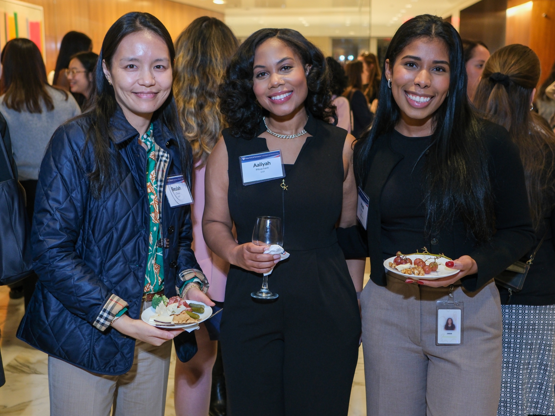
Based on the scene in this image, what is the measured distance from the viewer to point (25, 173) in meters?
3.87

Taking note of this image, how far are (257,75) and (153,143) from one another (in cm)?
47

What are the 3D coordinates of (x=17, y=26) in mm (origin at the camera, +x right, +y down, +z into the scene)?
(-3420, -2397, 6777)

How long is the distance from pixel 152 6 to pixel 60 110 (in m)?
6.10

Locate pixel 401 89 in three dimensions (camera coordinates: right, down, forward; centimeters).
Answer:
(44, -42, 181)

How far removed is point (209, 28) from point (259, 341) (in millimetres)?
1510

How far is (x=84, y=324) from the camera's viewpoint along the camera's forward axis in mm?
1618

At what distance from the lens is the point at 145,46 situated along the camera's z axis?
1.70m

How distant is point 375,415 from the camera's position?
1827mm

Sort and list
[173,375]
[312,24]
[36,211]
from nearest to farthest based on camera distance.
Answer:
1. [36,211]
2. [173,375]
3. [312,24]

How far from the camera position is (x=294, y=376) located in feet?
6.07

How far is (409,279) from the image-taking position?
5.14ft

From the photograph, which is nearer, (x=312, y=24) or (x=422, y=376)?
(x=422, y=376)

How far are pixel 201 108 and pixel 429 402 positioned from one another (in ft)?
5.24

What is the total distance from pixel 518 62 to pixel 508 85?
112 mm

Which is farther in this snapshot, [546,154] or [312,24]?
[312,24]

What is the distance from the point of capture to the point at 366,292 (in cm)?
190

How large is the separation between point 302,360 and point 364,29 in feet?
29.3

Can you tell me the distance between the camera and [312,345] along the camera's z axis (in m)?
1.84

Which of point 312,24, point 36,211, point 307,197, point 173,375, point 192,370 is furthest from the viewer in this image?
point 312,24

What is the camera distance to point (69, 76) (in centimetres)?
475

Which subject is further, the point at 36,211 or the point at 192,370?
the point at 192,370

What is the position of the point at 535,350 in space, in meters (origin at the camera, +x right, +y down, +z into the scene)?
(1.08, 0.60, 2.13)
